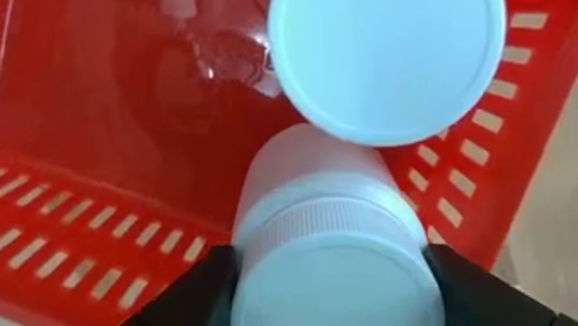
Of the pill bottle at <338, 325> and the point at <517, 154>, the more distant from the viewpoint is the point at <517, 154>.
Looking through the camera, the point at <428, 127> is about 8.7 centimetres away.
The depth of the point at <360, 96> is 8.7 centimetres.
